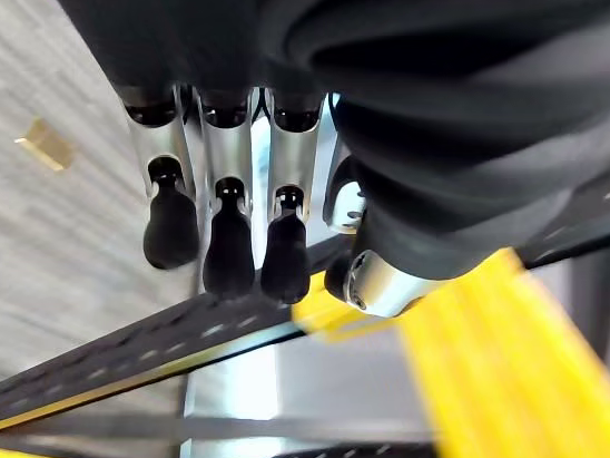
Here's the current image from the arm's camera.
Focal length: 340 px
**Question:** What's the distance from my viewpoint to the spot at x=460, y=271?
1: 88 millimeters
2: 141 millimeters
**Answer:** 1

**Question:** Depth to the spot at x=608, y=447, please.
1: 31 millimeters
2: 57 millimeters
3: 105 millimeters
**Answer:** 3

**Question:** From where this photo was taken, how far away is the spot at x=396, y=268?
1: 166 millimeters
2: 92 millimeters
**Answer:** 2

